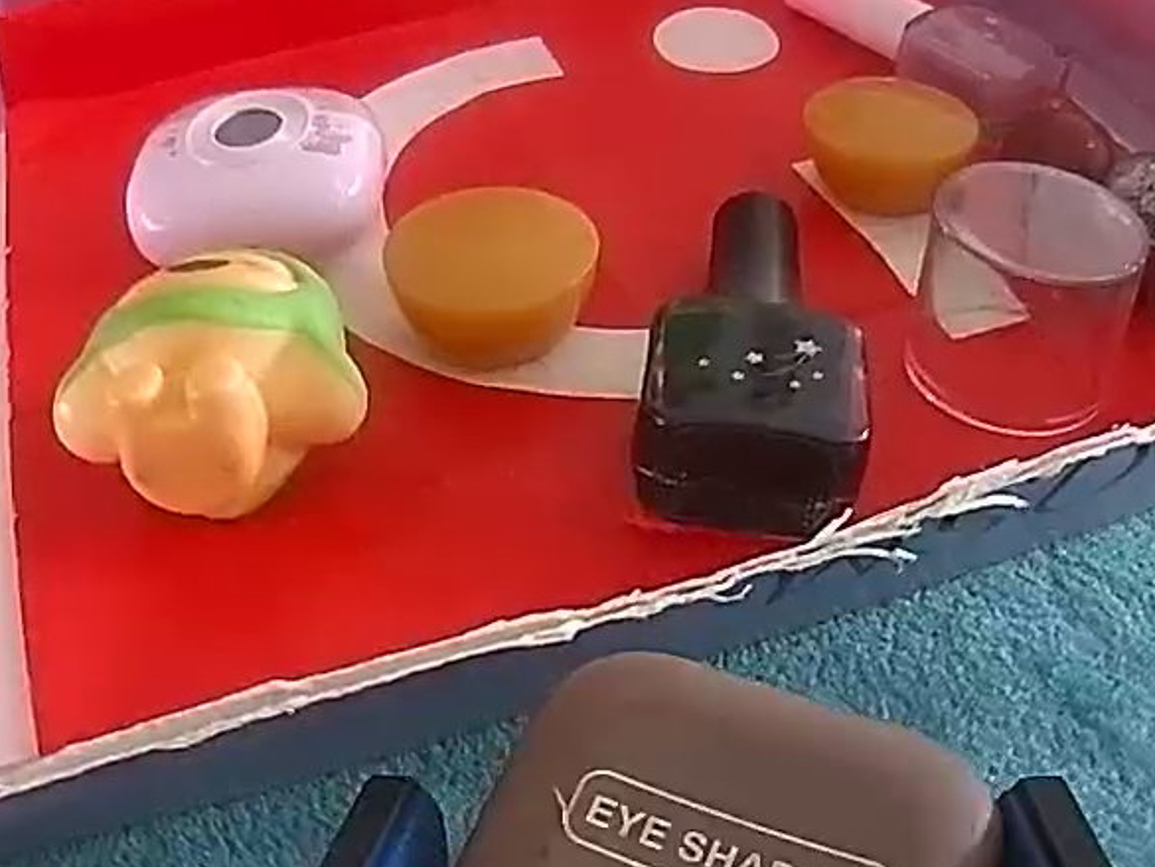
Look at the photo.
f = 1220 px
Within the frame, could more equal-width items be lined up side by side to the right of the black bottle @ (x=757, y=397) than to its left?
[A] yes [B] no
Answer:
[B] no
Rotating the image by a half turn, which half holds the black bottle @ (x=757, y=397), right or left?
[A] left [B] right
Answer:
[A] left
